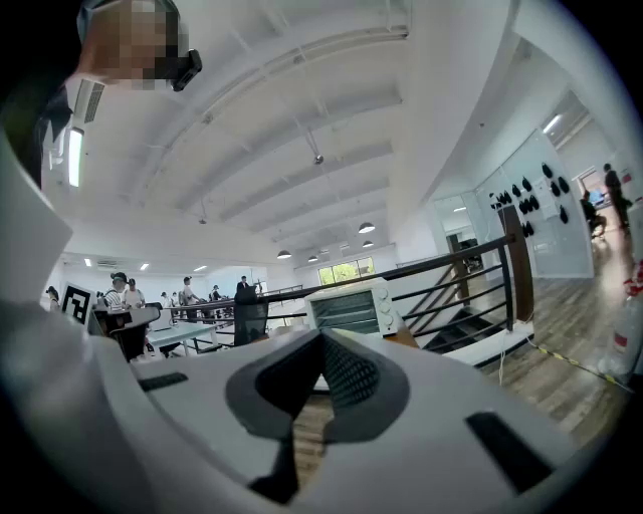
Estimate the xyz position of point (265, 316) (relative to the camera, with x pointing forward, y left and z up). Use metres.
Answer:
(1.236, 0.484, -0.563)

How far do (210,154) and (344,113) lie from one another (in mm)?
2531

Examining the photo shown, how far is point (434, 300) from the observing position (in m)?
2.182

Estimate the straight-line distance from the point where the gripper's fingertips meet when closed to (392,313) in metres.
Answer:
0.653

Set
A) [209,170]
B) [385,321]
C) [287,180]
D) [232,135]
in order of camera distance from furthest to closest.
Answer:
[287,180] > [209,170] > [232,135] > [385,321]

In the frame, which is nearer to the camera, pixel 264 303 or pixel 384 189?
pixel 264 303

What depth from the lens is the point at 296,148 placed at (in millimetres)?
2724

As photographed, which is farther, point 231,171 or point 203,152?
point 231,171

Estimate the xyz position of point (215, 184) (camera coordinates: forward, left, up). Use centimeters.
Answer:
(287.8, 240.1, 158.0)

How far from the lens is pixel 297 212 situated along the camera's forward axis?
498.1 cm

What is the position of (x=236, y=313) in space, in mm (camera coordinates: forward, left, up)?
(1395, 873, -632)

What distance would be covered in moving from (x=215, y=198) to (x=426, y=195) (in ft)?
16.439

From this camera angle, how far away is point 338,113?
199.4 centimetres

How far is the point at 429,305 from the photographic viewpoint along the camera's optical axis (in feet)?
7.288

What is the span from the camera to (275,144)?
238.4cm

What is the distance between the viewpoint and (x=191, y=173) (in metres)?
2.396

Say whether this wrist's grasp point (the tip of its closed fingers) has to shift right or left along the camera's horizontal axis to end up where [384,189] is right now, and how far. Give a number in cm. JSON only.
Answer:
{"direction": "right", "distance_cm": 208.8}

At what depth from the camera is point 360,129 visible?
2.458m

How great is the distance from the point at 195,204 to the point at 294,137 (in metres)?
3.106

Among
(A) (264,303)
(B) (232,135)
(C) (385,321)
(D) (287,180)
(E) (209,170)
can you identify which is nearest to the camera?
(C) (385,321)

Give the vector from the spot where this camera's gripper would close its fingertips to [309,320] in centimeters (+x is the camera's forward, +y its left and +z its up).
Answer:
(64.1, 4.8, -30.0)

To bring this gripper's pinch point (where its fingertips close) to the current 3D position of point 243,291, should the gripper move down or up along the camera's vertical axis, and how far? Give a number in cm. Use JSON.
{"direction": "down", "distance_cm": 33.2}

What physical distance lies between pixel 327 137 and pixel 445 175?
2.287 metres

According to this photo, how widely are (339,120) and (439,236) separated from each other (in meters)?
3.291

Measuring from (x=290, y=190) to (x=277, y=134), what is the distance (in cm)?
177.9

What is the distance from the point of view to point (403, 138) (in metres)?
2.368
